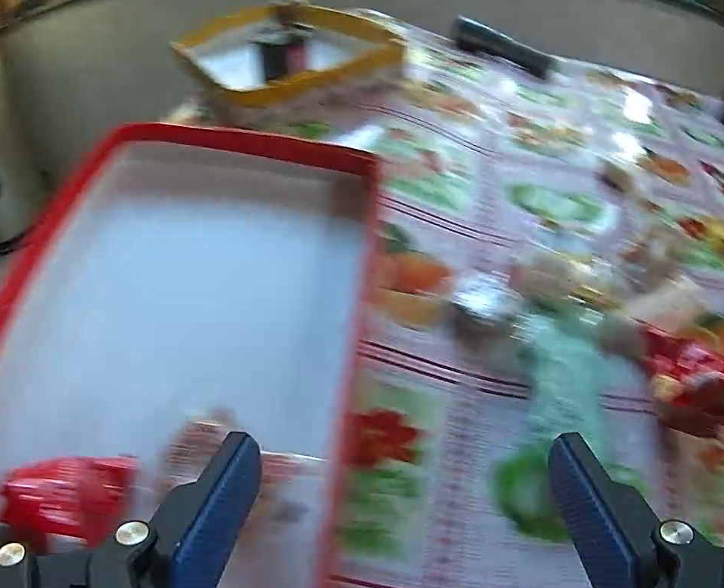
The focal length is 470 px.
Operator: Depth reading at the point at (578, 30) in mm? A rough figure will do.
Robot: Approx. 1084 mm.
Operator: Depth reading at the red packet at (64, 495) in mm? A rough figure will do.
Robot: Approx. 145 mm.
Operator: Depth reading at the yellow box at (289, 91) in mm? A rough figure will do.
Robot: Approx. 375 mm.
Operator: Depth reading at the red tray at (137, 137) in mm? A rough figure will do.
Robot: Approx. 303 mm.
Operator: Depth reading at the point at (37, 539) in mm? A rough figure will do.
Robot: Approx. 132 mm.
